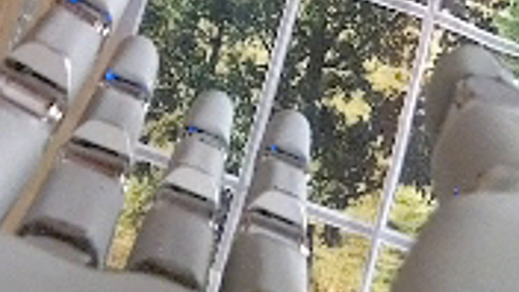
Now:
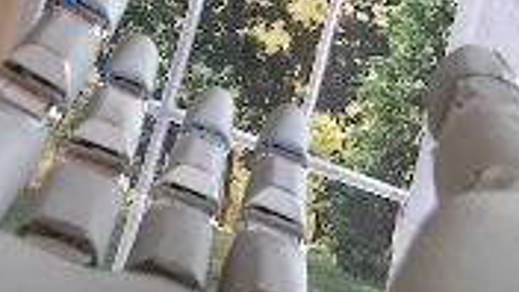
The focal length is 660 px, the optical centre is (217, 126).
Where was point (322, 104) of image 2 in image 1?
[407, 176]
